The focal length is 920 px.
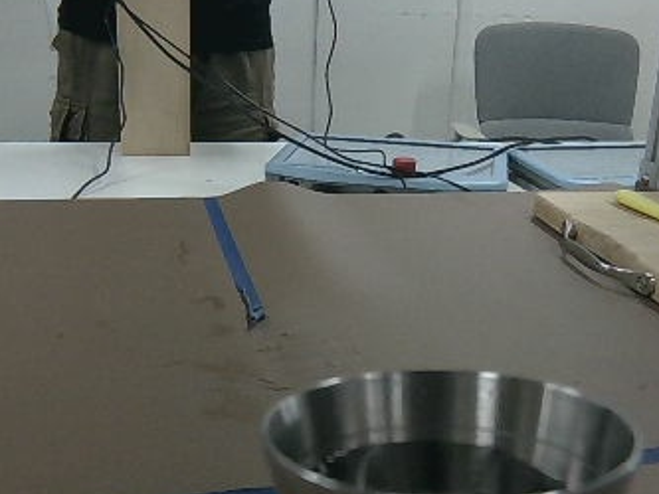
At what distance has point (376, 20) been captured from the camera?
2642 mm

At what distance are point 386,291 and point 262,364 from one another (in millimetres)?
122

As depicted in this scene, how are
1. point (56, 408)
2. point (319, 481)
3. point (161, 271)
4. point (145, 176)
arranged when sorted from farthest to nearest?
point (145, 176), point (161, 271), point (56, 408), point (319, 481)

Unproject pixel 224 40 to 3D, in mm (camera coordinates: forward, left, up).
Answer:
(1613, 182, 359)

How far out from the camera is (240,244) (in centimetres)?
60.4

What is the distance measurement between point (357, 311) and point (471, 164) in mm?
708

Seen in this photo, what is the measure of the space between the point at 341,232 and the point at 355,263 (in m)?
0.066

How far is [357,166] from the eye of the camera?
109.8 cm

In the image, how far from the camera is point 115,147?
1.321 metres

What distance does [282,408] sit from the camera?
20.3cm

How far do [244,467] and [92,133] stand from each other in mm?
1378

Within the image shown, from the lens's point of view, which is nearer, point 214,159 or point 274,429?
point 274,429

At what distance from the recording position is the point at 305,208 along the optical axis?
680 mm

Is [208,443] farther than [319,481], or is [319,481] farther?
[208,443]

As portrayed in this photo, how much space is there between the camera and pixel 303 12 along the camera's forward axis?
8.474 ft

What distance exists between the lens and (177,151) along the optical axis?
4.230ft

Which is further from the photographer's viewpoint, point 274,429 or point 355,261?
point 355,261

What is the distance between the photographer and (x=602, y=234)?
0.595m

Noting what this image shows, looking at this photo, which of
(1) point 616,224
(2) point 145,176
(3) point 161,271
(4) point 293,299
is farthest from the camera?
(2) point 145,176

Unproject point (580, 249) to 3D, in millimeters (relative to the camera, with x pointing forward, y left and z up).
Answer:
(578, -159, -2)

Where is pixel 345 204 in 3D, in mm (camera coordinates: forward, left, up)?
(699, -12, 32)

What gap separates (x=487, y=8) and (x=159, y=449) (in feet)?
8.318

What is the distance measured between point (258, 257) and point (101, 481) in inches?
10.04
